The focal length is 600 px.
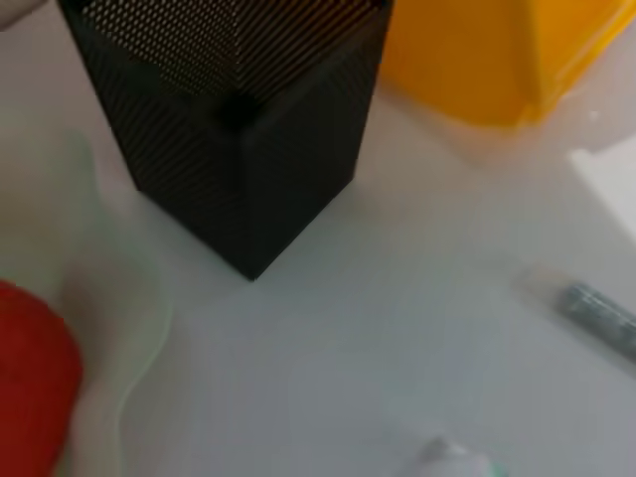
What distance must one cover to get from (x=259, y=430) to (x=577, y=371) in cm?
13.4

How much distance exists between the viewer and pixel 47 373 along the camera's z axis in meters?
0.199

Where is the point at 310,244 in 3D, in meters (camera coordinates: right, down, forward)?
(0.000, 0.002, 0.274)

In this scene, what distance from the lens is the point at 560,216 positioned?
290mm

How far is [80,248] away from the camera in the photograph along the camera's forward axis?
0.247 metres

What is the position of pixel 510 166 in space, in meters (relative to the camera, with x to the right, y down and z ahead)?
(0.098, -0.037, 0.301)

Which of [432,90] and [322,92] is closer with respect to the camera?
[322,92]

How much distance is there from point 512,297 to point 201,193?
0.144m

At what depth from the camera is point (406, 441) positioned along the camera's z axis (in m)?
0.238

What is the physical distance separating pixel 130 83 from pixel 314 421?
0.142 metres

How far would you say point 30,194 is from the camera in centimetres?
24.9

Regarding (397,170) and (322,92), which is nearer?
(322,92)

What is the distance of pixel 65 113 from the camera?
29.6cm

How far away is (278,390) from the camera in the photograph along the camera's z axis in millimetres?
244

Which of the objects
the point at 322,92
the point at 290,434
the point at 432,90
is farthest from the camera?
the point at 432,90

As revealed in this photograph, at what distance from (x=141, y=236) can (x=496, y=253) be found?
161mm

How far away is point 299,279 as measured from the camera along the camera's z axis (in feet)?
0.872

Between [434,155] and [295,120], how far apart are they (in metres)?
0.131

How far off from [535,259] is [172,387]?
16.9cm

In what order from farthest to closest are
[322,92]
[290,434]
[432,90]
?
1. [432,90]
2. [290,434]
3. [322,92]

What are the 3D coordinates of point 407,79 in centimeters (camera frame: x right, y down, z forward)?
(4.8, -8.1, 30.3)

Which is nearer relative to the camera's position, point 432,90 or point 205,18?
point 205,18

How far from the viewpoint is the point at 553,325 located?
10.40 inches
